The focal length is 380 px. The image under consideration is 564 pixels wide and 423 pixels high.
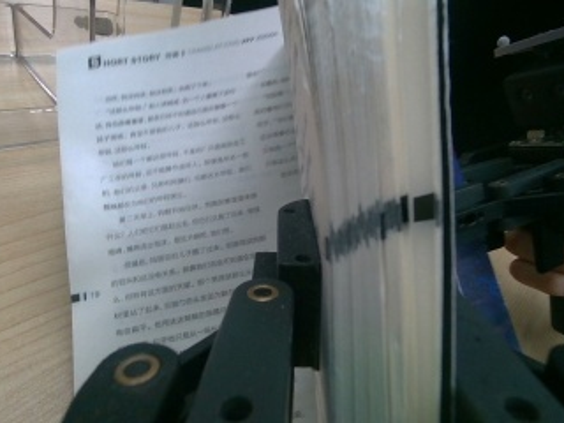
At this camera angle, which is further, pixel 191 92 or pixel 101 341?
pixel 191 92

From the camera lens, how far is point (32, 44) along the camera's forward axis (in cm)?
32.8

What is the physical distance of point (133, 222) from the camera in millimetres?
185

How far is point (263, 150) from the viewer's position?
19.5 centimetres

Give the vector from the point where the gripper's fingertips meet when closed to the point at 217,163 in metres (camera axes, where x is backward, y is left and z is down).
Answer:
(-0.080, 0.043, -0.032)

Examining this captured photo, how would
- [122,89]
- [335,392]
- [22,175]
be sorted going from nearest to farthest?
1. [335,392]
2. [122,89]
3. [22,175]

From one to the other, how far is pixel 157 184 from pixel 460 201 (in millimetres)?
141

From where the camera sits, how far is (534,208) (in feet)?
0.514

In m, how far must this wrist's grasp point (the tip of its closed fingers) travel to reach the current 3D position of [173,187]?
0.102

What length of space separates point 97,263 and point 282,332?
14.4cm

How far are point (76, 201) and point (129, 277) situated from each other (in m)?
0.047

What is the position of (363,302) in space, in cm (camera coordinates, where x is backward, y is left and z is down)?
(-6.1, -1.3, 1.4)

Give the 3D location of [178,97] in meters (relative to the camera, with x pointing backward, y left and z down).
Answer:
(-0.200, 0.054, -0.059)

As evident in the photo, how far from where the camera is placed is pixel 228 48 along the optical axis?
205 mm

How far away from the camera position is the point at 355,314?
0.204 feet

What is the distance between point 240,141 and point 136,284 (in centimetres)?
8.6

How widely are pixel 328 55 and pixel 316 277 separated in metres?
0.043

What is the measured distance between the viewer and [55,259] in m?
0.192

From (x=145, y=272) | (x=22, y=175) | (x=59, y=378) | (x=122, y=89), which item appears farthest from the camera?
(x=22, y=175)

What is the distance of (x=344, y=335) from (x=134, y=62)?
7.57 inches

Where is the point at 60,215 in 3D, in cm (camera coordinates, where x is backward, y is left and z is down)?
(-21.2, 12.3, 0.2)

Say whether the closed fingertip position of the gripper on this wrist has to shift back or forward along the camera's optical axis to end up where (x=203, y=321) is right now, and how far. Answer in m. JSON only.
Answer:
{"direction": "forward", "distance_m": 0.060}

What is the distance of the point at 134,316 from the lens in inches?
6.77

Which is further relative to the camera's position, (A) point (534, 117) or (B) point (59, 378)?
(A) point (534, 117)

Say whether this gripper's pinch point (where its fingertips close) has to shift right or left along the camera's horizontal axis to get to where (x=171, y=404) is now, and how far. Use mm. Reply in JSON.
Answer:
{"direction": "left", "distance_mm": 27}

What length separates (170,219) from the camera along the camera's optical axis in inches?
7.35

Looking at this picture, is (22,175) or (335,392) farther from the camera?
(22,175)
